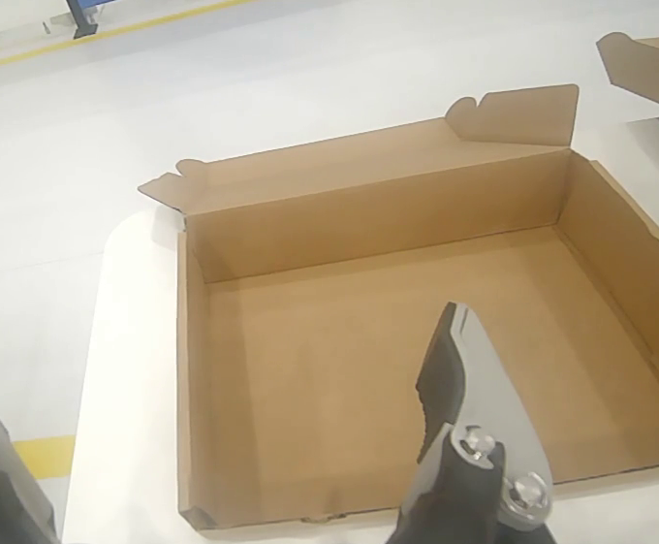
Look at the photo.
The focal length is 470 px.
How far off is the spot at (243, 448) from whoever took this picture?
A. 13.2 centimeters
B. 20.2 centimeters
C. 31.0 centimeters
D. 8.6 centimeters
C. 31.0 centimeters
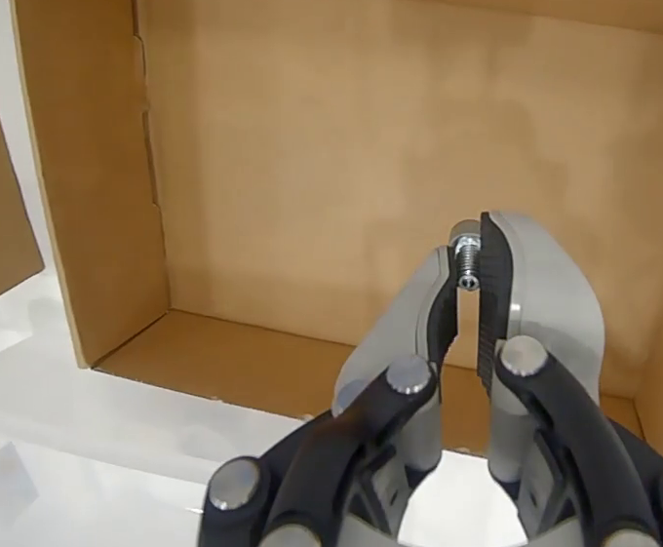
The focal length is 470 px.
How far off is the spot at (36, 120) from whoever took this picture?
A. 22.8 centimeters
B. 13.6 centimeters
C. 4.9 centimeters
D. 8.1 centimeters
A. 22.8 centimeters
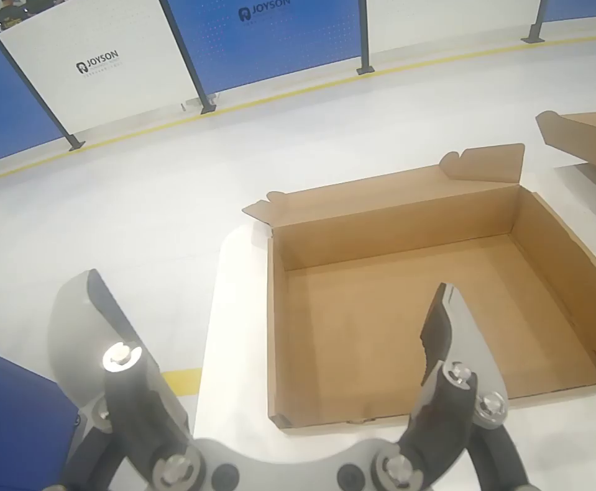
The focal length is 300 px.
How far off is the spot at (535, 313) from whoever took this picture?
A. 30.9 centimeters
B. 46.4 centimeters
A. 30.9 centimeters
